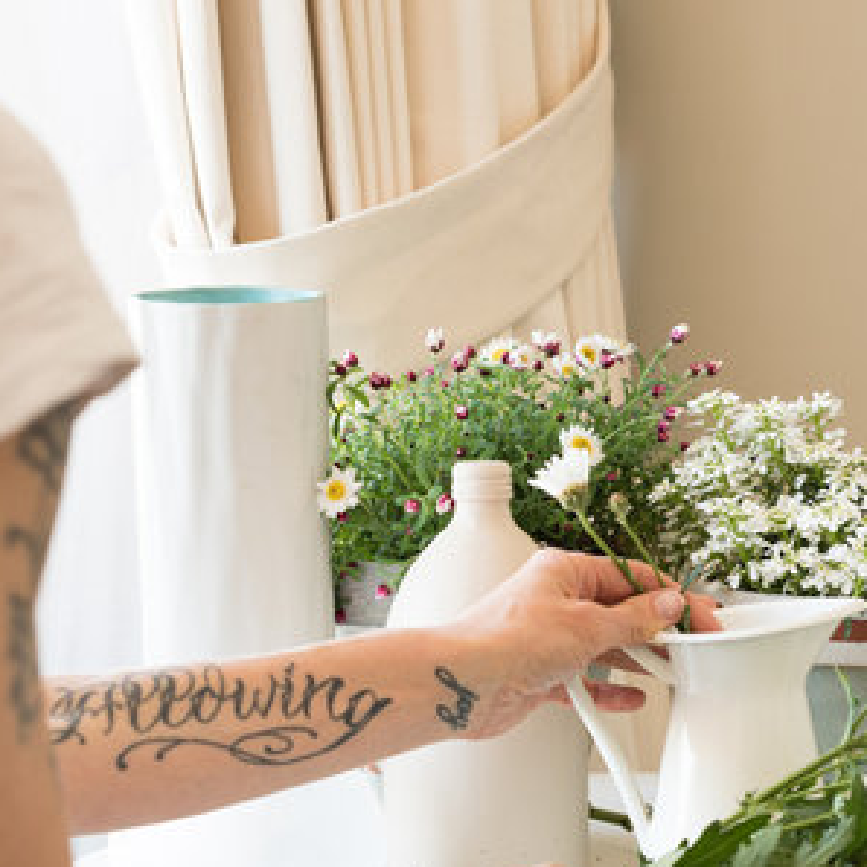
Need depth of the bunch of white blooms at (836, 510) from the camera. Use meters.
approx. 1.57 m
Give me the depth of the white vase at (240, 597). Use meters.
approx. 1.53 m
Which of the surface at (490, 149) and the surface at (292, 475) is the camera farther from?
the surface at (490, 149)
Distance from camera to the surface at (472, 699): does it exceed 0.7 m?
yes
Is the white ceramic pitcher less than 2.2 m away from where the picture was taken?
yes
